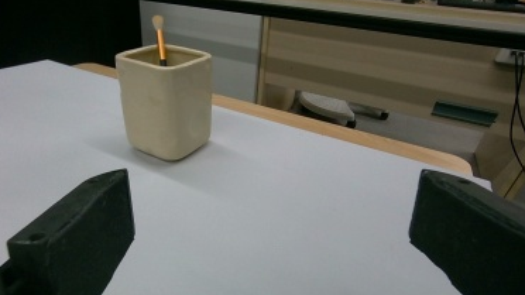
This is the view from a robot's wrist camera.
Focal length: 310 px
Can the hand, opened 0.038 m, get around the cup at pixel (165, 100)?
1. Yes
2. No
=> 2
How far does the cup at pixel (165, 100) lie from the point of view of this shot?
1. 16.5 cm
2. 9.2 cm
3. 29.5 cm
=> 3
